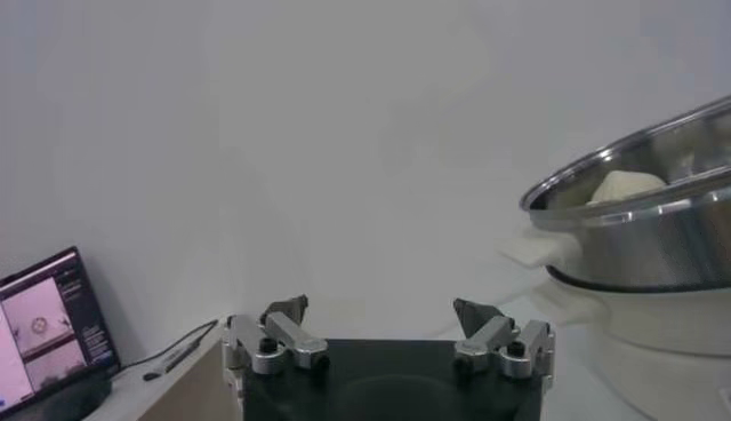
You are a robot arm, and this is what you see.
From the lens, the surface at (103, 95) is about 715 millimetres away.
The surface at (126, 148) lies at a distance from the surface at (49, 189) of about 181 millimetres.
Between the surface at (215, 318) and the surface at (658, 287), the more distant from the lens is the surface at (215, 318).
